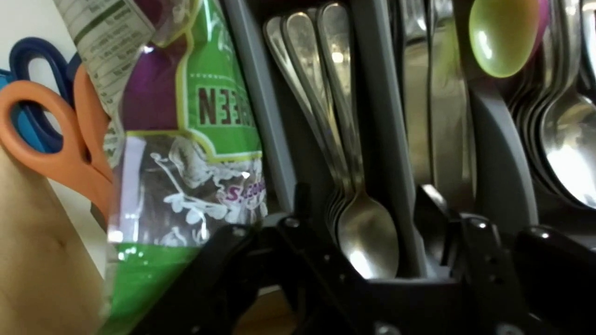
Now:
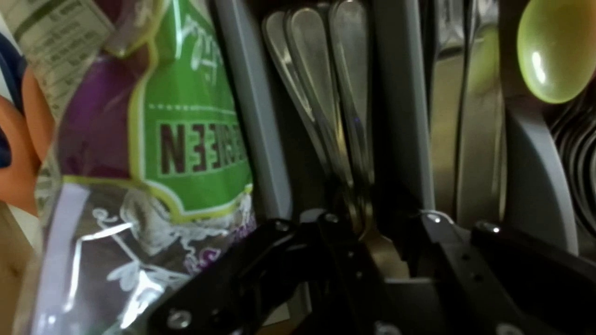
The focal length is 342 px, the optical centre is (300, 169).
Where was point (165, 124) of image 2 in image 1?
[202, 88]
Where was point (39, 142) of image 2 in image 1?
[87, 129]
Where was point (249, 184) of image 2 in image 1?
[260, 150]
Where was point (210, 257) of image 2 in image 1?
[235, 191]
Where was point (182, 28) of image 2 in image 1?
[211, 20]
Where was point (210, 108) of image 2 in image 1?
[231, 80]
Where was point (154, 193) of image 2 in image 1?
[195, 138]
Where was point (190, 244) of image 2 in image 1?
[220, 182]
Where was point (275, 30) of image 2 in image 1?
[274, 31]
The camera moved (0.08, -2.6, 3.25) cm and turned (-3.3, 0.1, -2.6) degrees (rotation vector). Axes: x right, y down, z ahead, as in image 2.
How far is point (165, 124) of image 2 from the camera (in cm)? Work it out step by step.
Match in image 1: (202, 88)
Lens distortion: small
Corrected for the turn = (202, 88) rotated by (3.3, -0.1, 2.6) degrees = (204, 62)
Shift in y = 62 - 124 = -62 px
Pixels from centre = 62 - 169 = -107 px
Depth = (focal length × move down - pixels from centre × move ahead) / shift = (342 × (-2.6) - (-107) × 3.25) / (-62) = (-889.2 - (-347.75)) / (-62) = -541.45 / (-62) = 8.7 cm
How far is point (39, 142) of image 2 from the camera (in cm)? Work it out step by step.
Match in image 1: (87, 129)
Lens distortion: small
Corrected for the turn = (87, 129) rotated by (3.3, -0.1, 2.6) degrees = (87, 99)
Shift in x = 87 - 39 = 48 px
Pixels from centre = 87 - 300 = -213 px
Depth = (focal length × move right - pixels from centre × move ahead) / shift = (342 × 0.08 - (-213) × 3.25) / 48 = (27.36 - (-692.25)) / 48 = 719.61 / 48 = 15.0 cm
